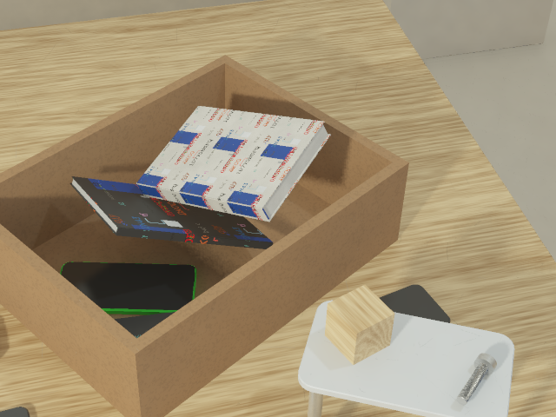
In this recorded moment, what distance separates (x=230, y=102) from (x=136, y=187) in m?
0.201

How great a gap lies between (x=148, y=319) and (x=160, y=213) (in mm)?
118

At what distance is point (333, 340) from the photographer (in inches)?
37.76

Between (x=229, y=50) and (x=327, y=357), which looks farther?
(x=229, y=50)

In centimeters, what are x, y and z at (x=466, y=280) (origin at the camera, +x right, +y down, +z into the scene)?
(21.8, 8.3, 120.0)

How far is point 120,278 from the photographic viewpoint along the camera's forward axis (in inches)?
46.08

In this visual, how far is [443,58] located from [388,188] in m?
1.628

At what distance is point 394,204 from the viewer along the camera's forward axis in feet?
3.916

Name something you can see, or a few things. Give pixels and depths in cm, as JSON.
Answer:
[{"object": "book", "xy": [165, 216], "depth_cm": 114.2}, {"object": "bolt", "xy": [482, 368], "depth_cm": 92.7}]

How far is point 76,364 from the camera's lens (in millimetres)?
1069

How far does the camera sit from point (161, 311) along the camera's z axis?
3.728 ft

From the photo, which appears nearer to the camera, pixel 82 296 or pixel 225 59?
pixel 82 296

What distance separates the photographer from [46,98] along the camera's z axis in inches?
56.71

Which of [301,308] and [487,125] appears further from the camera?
[487,125]

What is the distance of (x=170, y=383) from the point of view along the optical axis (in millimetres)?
1021

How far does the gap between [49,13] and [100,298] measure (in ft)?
1.960

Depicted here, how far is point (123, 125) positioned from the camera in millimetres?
1223

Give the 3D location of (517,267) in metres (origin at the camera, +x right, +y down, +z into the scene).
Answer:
(0.282, 0.069, 1.219)
